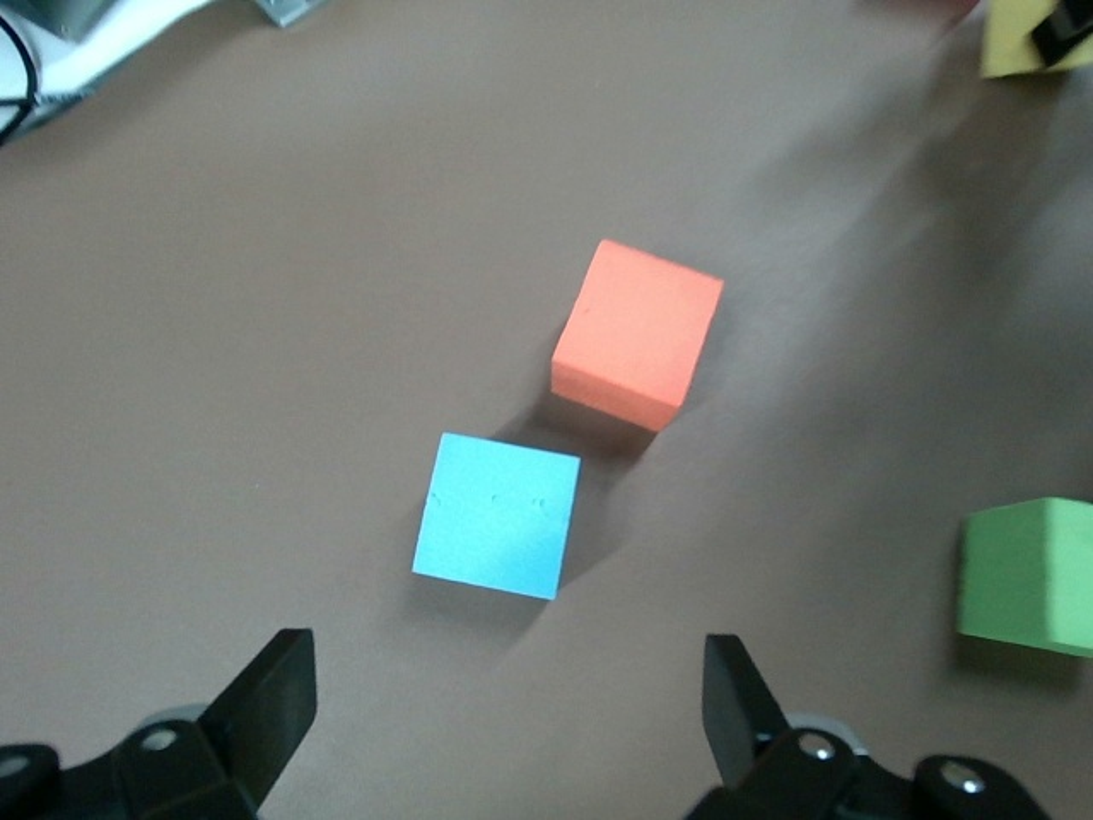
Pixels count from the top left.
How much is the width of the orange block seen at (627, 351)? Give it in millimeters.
~59 millimetres

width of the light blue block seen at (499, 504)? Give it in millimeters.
~60 millimetres

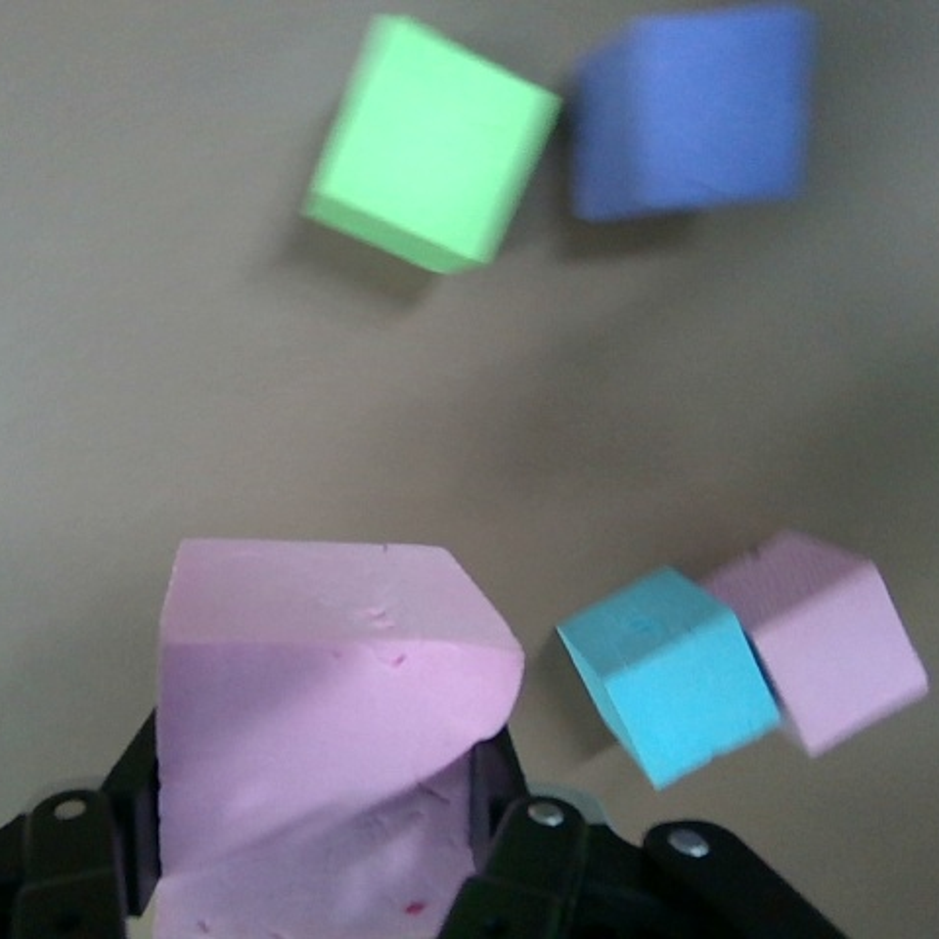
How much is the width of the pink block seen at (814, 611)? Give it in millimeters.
~60 millimetres

